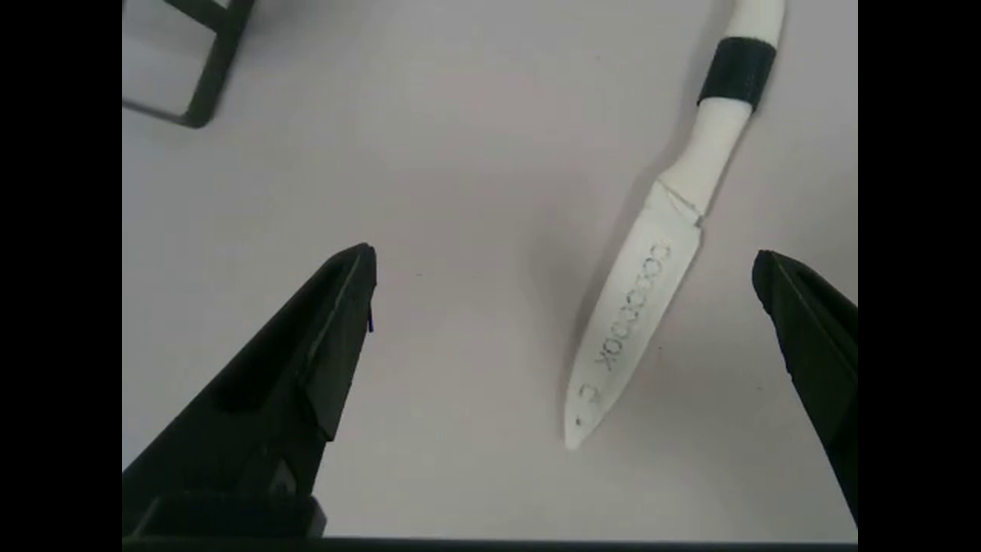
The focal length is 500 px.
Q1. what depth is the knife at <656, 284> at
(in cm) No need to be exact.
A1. 22

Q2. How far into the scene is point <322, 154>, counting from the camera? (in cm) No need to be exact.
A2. 26

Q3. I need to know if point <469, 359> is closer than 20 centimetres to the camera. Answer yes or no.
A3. No

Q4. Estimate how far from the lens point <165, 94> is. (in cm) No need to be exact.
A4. 28

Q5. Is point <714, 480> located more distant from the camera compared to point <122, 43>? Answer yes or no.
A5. No

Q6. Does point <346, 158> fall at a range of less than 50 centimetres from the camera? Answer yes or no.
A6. Yes

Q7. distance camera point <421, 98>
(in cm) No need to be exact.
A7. 26

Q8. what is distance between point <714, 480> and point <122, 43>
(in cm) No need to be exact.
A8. 38

